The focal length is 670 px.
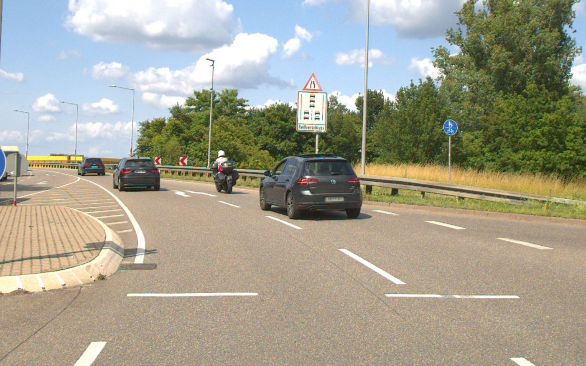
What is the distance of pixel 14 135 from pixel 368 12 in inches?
731

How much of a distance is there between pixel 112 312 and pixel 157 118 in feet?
214

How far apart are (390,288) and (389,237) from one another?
15.4 feet

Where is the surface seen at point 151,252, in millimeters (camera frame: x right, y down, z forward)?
(-2249, 1055, 10678)

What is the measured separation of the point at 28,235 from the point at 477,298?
7.65 metres

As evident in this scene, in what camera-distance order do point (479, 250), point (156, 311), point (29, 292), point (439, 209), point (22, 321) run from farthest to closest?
1. point (439, 209)
2. point (479, 250)
3. point (29, 292)
4. point (156, 311)
5. point (22, 321)

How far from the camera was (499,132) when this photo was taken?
252 ft

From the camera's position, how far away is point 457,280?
28.2ft

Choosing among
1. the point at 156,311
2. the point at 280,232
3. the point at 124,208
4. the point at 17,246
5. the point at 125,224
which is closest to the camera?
the point at 156,311

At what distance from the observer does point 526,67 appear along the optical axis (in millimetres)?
77425

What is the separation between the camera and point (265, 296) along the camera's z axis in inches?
297

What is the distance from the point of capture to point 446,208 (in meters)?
17.8

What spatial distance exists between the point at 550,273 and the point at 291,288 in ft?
12.1

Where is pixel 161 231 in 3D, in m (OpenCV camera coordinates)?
(-2.70, 0.94, 13.82)

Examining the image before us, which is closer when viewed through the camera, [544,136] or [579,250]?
[579,250]

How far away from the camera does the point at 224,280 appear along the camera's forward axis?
832 cm

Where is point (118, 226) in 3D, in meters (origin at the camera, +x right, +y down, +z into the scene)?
(-3.75, 0.90, 14.51)

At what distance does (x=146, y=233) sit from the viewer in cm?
1334

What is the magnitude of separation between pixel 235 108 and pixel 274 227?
59.6 meters

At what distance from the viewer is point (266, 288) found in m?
7.76

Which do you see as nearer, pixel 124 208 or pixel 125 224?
pixel 125 224

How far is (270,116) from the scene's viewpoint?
71.2 meters

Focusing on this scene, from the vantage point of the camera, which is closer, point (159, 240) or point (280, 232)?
point (159, 240)
